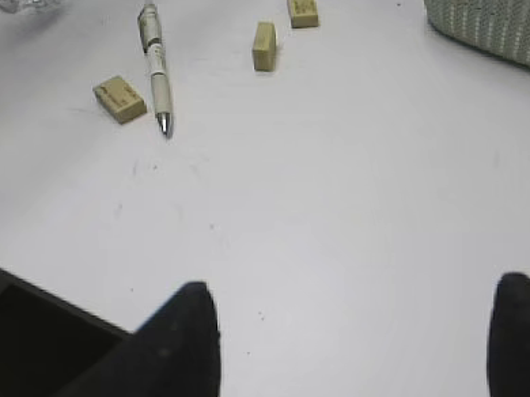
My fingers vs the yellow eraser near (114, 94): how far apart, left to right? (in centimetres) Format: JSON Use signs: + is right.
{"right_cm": -15.9}
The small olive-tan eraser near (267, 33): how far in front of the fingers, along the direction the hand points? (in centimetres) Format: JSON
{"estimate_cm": 38.9}
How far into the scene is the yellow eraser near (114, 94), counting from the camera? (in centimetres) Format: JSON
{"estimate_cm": 45.5}
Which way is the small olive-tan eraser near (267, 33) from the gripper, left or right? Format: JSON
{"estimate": "left"}
